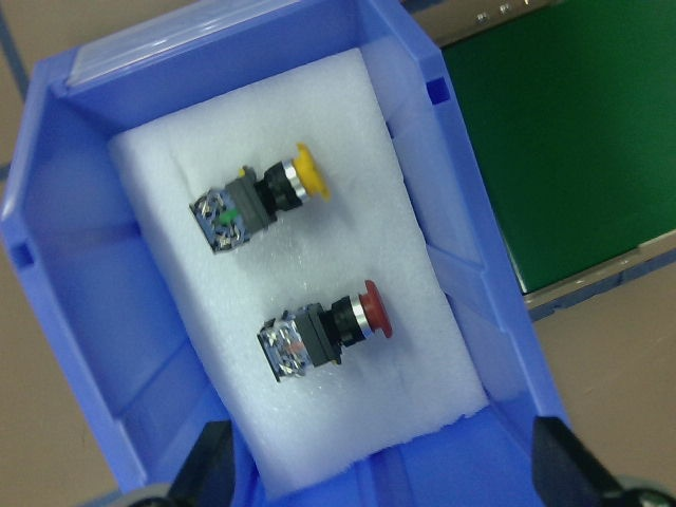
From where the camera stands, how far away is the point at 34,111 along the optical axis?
0.245 m

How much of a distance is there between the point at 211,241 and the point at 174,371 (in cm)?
8.2

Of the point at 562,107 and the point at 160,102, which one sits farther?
the point at 160,102

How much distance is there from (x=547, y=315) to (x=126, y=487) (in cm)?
29.5

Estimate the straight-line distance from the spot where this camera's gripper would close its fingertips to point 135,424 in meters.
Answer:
0.139

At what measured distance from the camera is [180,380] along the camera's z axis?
296 mm

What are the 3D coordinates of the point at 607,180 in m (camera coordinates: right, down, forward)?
(0.152, -0.043, 0.278)

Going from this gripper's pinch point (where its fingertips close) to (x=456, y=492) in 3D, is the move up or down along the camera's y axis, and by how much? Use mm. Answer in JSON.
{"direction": "down", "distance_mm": 77}

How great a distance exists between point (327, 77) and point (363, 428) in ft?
0.760

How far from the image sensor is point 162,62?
0.267m

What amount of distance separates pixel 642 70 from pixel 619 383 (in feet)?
0.754

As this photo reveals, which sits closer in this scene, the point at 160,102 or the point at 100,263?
the point at 100,263

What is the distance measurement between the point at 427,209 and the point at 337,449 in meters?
0.174

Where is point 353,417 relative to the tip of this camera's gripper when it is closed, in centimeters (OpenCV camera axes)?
(-0.4, 5.2, 17.1)

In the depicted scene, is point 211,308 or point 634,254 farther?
point 211,308

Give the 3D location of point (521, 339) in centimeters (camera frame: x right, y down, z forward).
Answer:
(7.9, 3.7, 21.5)

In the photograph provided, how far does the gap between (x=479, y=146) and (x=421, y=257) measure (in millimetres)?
81

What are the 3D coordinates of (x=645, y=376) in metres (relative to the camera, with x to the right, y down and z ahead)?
(0.234, 0.093, 0.374)

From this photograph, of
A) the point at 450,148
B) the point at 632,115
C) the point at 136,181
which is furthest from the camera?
the point at 136,181

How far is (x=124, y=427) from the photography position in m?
0.226

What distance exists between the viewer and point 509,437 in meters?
0.300

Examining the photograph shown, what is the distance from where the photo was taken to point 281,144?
0.311 m

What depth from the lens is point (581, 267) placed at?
0.283 meters

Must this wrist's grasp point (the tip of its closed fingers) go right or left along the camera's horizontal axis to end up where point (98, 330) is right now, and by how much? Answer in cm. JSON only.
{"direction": "left", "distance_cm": 13.0}

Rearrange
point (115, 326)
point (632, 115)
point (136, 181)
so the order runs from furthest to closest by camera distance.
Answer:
point (136, 181) > point (632, 115) > point (115, 326)

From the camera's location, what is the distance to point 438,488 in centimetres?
28.5

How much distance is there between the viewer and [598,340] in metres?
0.369
